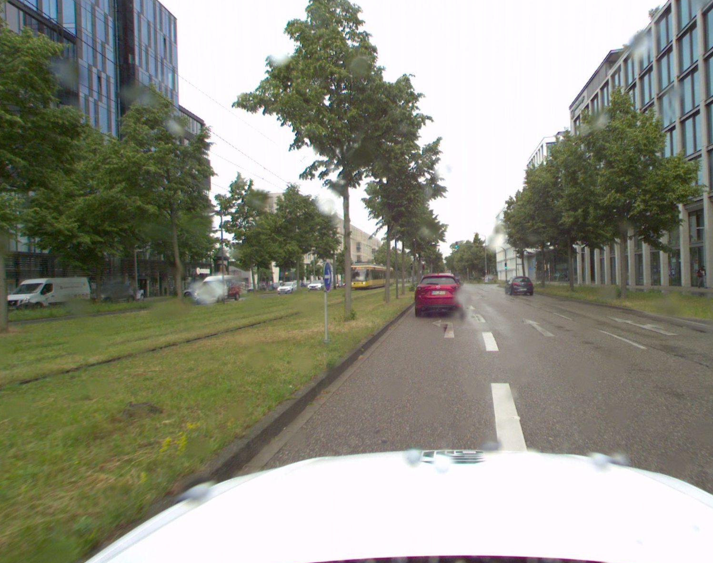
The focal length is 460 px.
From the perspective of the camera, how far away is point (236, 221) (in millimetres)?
36520

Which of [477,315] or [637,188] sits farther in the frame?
[637,188]

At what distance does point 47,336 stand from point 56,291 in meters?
23.9

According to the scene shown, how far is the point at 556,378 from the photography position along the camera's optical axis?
21.3 feet

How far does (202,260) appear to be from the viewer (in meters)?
47.1

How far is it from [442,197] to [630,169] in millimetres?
9566

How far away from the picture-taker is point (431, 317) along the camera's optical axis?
682 inches

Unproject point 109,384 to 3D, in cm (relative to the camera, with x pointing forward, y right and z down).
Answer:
(733, -340, 143)

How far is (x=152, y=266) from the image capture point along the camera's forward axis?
6751 centimetres

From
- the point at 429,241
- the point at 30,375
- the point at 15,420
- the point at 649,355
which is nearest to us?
the point at 15,420

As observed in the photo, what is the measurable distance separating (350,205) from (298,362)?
7910 mm

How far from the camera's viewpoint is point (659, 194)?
747 inches

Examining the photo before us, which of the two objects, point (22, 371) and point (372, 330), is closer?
point (22, 371)

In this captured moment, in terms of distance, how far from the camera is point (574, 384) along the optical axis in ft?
19.8

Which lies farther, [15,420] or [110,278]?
[110,278]

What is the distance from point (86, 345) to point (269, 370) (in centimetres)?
735

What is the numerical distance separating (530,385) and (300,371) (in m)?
3.31

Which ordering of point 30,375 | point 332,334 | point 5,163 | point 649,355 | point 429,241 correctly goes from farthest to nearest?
point 429,241 > point 5,163 > point 332,334 > point 30,375 > point 649,355

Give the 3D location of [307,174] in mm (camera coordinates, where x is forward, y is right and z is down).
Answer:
(13209, -1217, -2925)

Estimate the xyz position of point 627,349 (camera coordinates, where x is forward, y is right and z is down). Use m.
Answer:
(8.52, 5.47, 1.36)

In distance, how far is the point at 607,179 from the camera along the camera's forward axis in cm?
2000

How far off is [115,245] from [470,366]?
34.6 metres

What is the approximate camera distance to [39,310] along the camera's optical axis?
1326 inches
